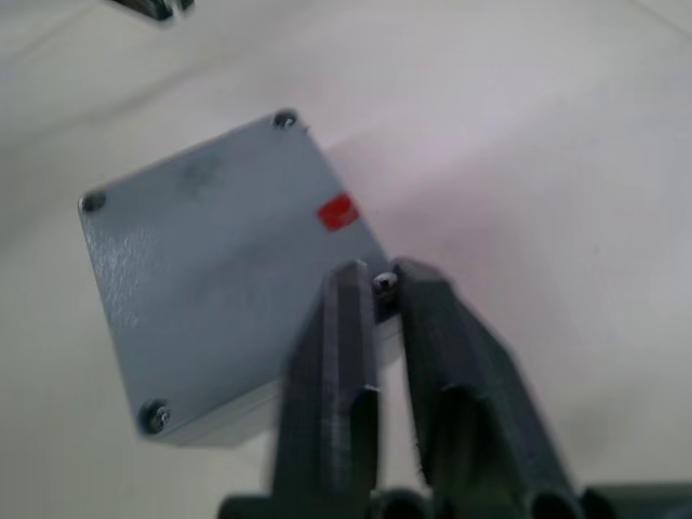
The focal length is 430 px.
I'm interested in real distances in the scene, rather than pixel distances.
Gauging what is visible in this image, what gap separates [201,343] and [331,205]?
47mm

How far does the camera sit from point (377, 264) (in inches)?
4.13

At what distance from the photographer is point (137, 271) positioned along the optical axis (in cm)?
10.9

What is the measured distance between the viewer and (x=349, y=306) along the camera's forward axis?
84 millimetres

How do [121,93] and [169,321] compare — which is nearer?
[169,321]

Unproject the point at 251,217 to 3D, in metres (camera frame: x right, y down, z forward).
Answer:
(-0.025, -0.010, 0.114)

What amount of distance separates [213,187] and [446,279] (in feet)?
0.232

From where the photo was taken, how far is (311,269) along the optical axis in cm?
10.4

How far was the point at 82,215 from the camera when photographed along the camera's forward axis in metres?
0.120

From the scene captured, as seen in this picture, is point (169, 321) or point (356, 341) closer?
point (356, 341)

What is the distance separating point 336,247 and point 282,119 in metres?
0.059

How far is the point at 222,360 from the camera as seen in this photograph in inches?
3.82

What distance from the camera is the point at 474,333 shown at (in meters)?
0.072

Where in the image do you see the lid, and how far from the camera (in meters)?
(215, 270), 0.107 meters

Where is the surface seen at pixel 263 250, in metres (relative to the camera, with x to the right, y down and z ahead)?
(-0.021, -0.002, 0.107)

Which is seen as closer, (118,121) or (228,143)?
(228,143)

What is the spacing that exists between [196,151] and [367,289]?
0.076 meters

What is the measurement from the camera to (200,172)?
125 millimetres
